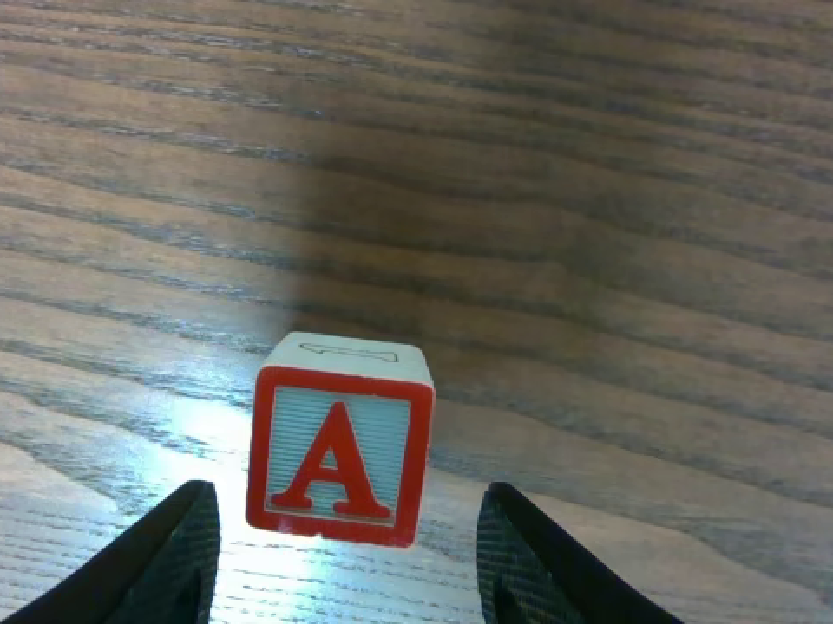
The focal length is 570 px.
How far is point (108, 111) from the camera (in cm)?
11.7
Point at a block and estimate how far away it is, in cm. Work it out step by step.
Position in the image: (344, 397)
Edges: (252, 427), (428, 449)
Size in the image = sqrt((428 - 252)^2 + (449 - 427)^2) = 177 px
Physical size: about 2.9 cm
Distance from the camera = focal length * physical size / size in the image = 570 * 2.9 / 177 = 9.3 cm
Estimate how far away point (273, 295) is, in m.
0.121
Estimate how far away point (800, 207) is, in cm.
11.3
